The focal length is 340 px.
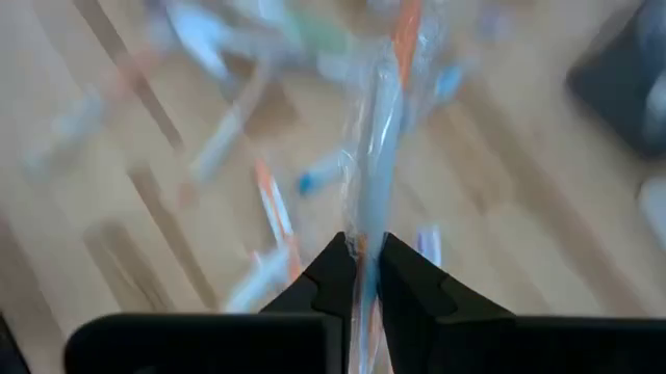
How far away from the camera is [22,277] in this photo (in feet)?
0.686

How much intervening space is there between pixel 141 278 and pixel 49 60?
0.176 m

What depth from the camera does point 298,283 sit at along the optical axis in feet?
0.231

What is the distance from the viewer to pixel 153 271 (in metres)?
0.225

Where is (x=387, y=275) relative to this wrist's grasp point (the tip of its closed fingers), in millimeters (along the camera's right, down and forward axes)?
(3, 3, -24)

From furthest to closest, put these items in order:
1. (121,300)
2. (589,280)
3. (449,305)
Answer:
(589,280), (121,300), (449,305)

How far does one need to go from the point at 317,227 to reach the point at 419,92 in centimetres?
15.4

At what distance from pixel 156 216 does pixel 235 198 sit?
0.054m

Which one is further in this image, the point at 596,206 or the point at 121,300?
the point at 596,206

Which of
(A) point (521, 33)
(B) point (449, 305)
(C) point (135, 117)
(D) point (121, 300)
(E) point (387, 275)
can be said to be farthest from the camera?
(A) point (521, 33)

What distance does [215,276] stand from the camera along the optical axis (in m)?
0.231

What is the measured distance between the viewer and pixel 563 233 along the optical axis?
0.967 feet

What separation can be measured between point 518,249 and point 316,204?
0.174 meters

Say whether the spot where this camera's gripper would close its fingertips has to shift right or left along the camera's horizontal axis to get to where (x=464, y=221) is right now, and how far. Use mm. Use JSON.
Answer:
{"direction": "right", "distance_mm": 97}

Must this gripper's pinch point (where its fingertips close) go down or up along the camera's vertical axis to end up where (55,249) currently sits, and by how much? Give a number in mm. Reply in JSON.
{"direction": "down", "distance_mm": 22}

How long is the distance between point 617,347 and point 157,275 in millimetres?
243

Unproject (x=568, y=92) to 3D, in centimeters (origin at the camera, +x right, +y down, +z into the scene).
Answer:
(23.8, -9.7, 33.9)

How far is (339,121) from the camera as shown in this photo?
0.917 ft

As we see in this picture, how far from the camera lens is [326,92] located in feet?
0.933

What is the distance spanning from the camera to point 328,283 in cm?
7.0

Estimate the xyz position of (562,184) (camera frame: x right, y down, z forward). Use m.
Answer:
(0.211, -0.003, 0.309)

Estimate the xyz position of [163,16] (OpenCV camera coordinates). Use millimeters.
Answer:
(-134, -135, 264)

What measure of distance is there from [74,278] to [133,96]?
0.134m

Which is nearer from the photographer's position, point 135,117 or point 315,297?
point 315,297

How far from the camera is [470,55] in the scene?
32.6cm

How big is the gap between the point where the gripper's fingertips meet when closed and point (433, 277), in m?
0.038

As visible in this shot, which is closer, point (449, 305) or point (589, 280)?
point (449, 305)
